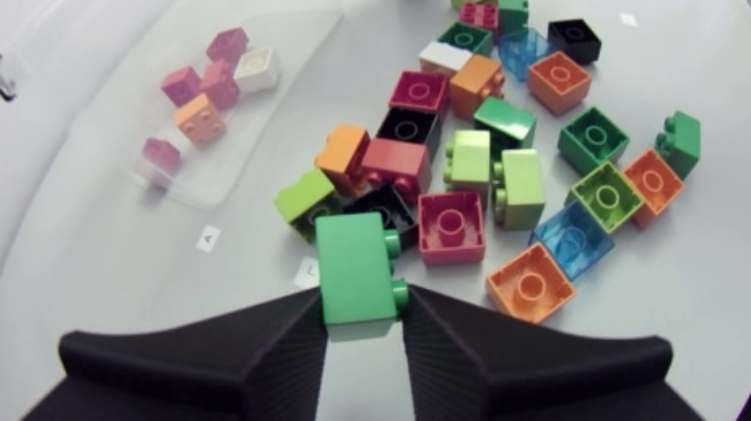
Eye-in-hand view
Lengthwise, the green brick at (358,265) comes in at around 3.1cm.
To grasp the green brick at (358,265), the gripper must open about 2.0cm.
